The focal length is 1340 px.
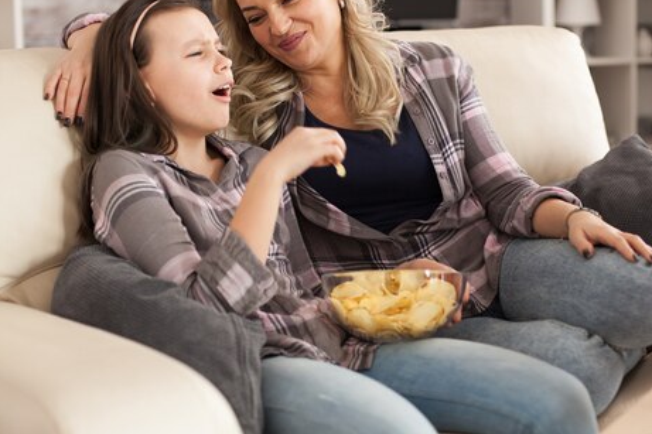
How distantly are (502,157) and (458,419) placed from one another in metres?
0.66

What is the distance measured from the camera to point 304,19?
2.23 m

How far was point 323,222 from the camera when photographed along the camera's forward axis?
7.24ft

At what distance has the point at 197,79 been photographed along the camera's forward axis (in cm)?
201

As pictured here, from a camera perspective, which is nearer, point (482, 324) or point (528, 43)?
point (482, 324)

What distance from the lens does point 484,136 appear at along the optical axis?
2.30 meters

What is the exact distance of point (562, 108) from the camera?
2.60 meters

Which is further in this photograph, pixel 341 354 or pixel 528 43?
pixel 528 43

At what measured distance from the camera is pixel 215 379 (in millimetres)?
1643

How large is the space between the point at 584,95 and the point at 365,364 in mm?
1015

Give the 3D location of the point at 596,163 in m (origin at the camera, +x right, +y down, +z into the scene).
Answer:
(0.49, -0.10, 2.44)

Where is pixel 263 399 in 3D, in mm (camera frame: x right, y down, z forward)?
(-77, 228, 1685)

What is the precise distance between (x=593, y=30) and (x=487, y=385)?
4.04 m

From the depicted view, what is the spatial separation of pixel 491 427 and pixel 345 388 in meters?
0.21

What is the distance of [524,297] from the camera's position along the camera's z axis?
209 cm

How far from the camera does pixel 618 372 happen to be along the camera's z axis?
1.97 meters

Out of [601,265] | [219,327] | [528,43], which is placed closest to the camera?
[219,327]

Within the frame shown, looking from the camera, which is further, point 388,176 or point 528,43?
point 528,43

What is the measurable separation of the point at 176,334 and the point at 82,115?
48 cm

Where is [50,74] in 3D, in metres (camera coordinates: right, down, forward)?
(-0.42, -0.22, 2.06)

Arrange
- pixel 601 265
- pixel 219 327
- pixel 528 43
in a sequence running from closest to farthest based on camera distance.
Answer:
1. pixel 219 327
2. pixel 601 265
3. pixel 528 43

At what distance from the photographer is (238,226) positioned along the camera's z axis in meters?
1.80

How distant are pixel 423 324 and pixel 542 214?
412mm
